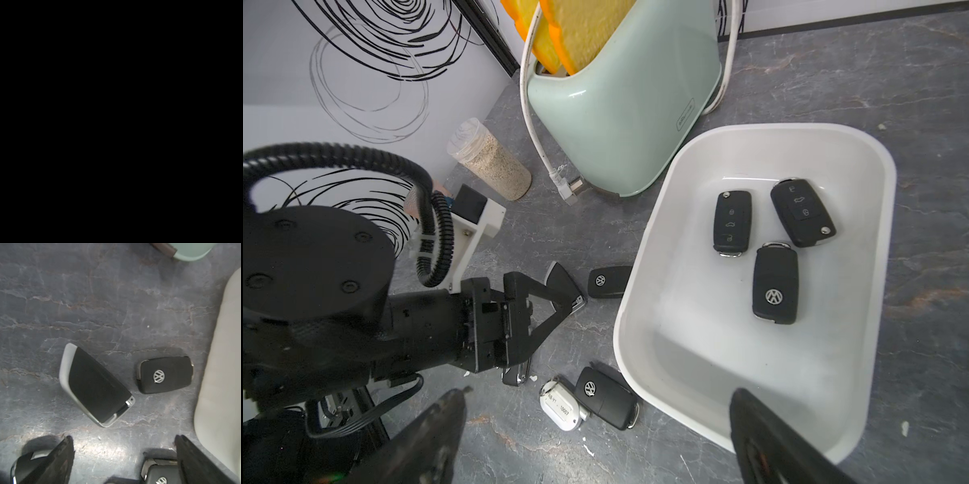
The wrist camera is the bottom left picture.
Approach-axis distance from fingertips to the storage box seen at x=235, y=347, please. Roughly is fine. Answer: Approx. 0.06 m.
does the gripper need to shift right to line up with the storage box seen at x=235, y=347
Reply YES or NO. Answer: YES
